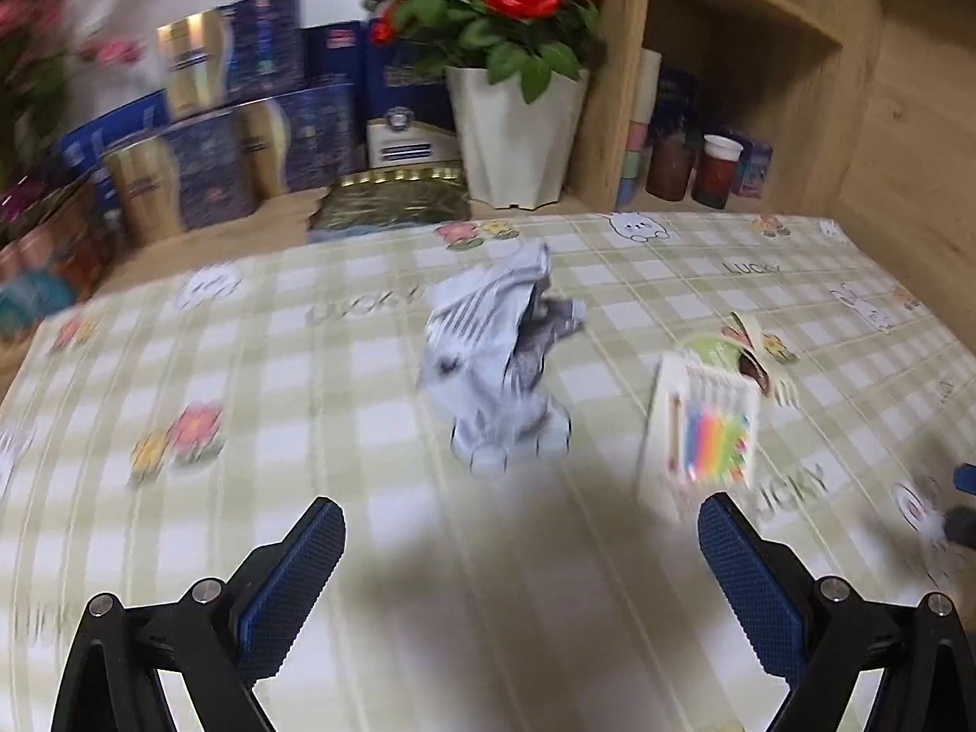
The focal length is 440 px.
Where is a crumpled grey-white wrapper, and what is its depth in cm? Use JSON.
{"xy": [500, 362], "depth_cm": 24.5}
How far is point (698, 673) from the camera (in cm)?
15.5
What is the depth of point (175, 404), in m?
0.241
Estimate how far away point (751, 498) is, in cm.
22.8
